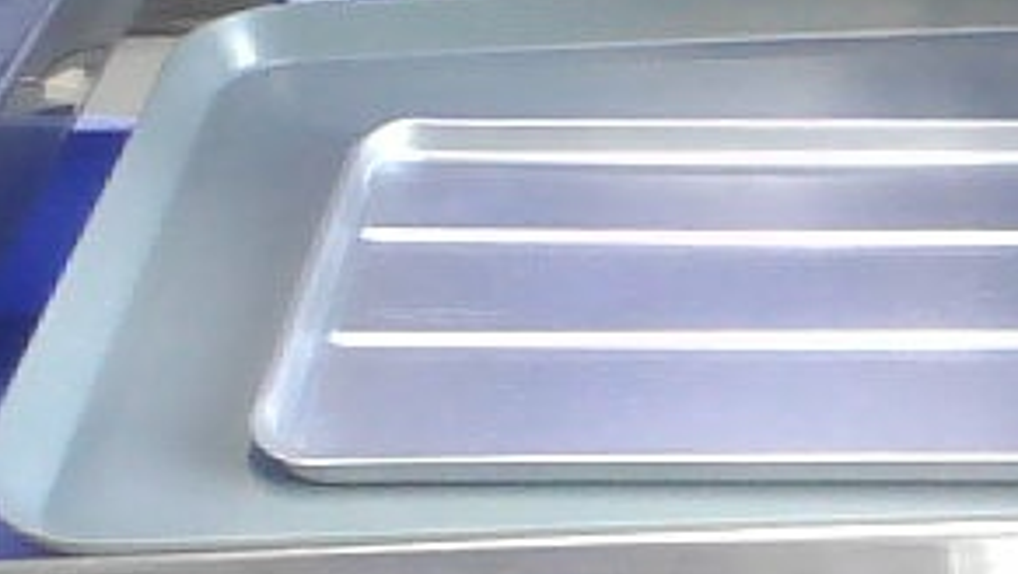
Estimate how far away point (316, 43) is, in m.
0.546
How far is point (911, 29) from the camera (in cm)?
54.9
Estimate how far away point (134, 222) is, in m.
0.457
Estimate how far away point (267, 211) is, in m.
0.481
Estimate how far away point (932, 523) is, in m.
0.364
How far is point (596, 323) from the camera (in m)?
0.423
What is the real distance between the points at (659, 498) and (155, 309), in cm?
15.2
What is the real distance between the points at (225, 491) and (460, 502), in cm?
5.4
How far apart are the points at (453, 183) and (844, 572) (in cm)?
19.4
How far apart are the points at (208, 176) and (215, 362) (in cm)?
9.5
